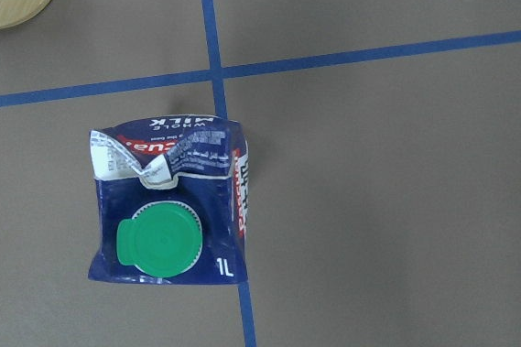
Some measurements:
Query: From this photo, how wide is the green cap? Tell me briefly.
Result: 3.7 centimeters wide.
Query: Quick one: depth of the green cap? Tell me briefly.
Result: Depth: 18.4 centimeters.
